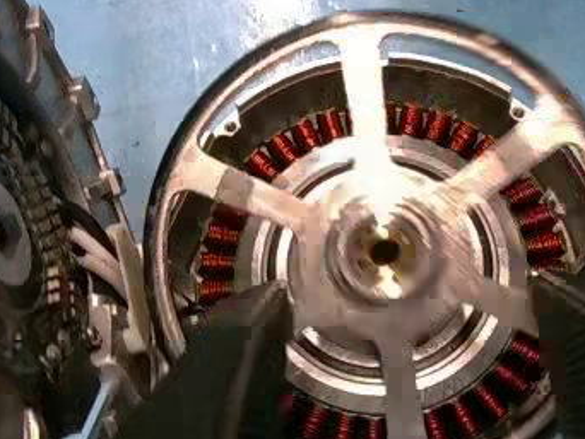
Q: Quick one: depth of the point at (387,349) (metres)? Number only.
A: 0.112
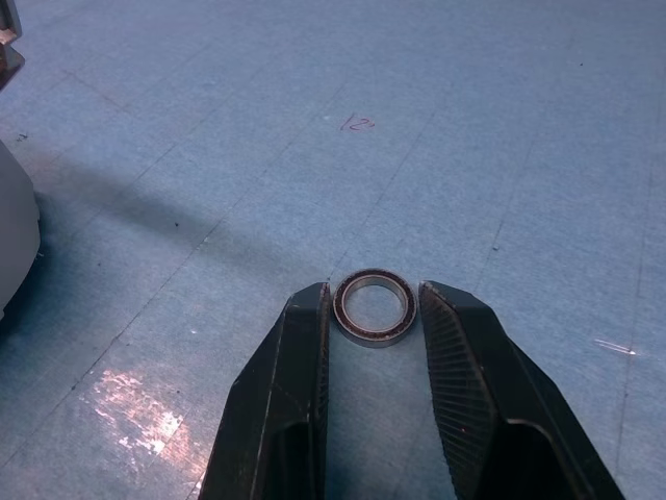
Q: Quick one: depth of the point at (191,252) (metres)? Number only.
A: 0.120
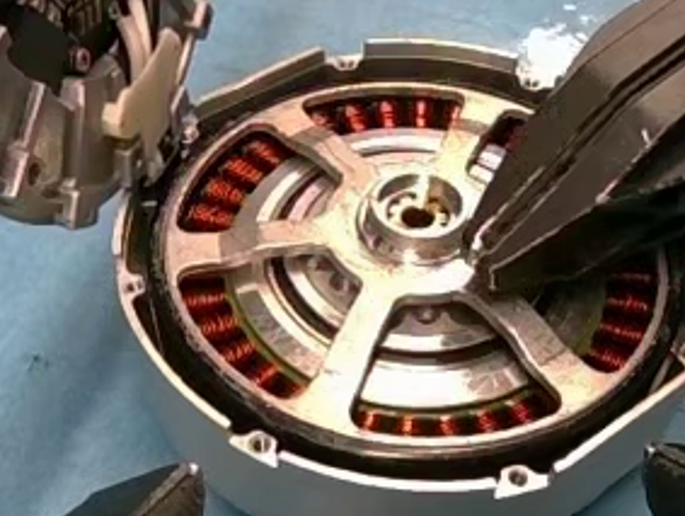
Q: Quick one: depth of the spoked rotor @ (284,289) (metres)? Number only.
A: 0.136
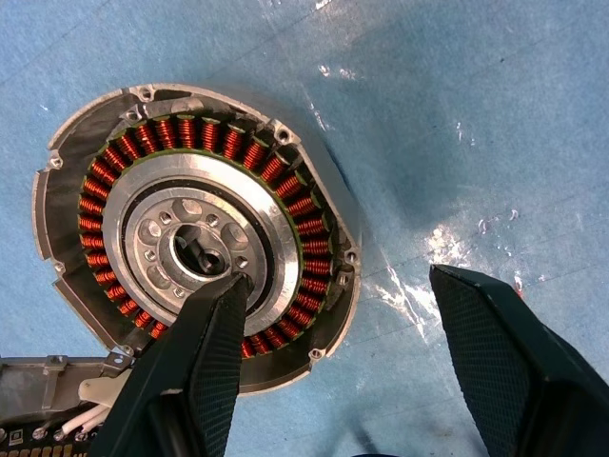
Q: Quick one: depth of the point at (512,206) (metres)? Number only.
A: 0.114
